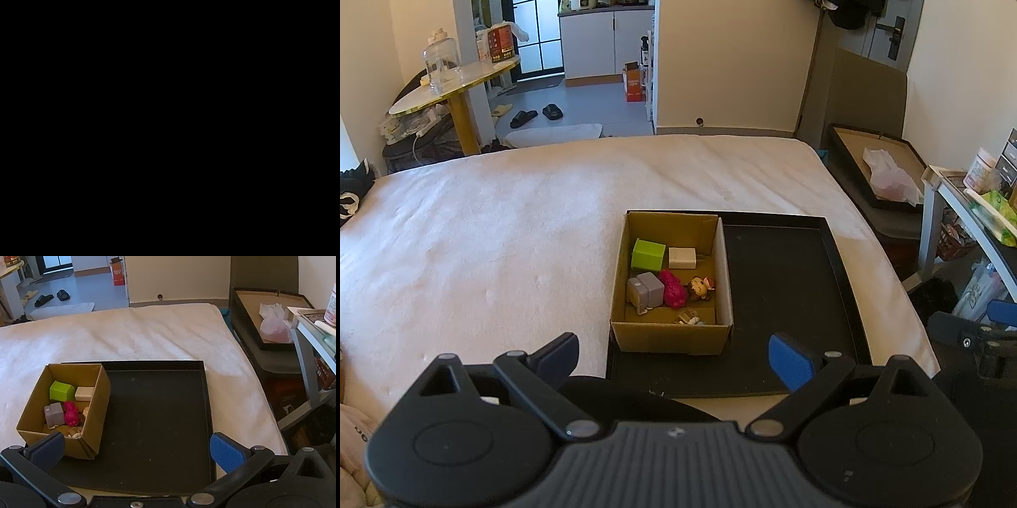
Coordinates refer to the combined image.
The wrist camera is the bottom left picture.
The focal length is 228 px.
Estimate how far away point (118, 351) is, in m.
0.703
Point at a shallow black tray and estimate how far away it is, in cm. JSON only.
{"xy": [157, 418], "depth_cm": 49.9}
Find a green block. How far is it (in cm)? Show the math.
Location: (61, 390)
Edges: (61, 402), (63, 382)
Size in the image = sqrt((63 - 61)^2 + (402 - 382)^2) = 20 px
True size: about 4.7 cm
Depth = focal length * true size / size in the image = 228 * 4.7 / 20 = 53.6 cm
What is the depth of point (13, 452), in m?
0.080
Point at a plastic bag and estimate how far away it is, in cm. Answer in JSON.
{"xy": [273, 321], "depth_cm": 65.3}
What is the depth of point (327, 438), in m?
0.567
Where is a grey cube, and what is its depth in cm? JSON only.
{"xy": [54, 415], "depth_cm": 47.1}
